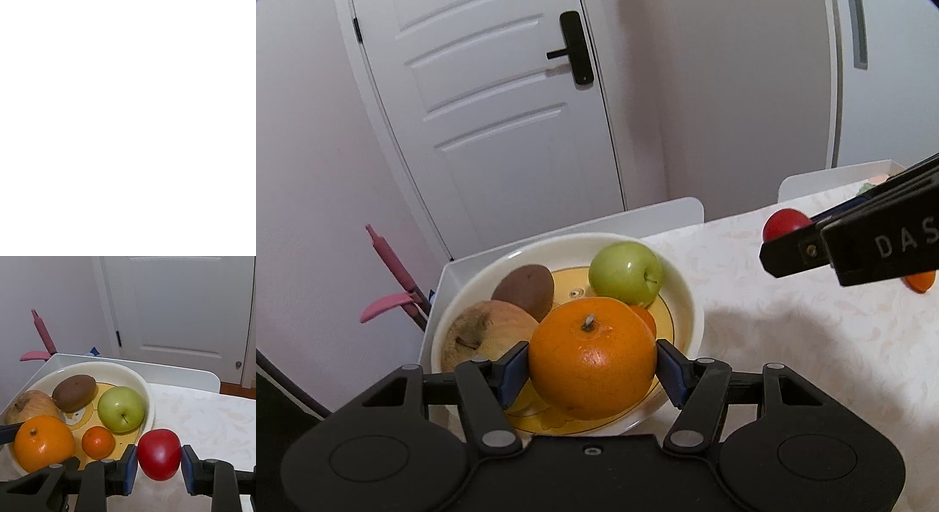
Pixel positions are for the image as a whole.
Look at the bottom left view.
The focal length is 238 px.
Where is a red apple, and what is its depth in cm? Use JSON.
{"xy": [158, 454], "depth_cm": 12.8}
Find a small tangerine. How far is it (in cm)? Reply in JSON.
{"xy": [98, 441], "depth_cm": 24.3}
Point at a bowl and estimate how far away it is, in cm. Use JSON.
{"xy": [147, 402], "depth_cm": 28.5}
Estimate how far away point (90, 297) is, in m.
1.159
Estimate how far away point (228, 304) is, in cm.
106.4
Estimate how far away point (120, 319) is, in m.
1.324
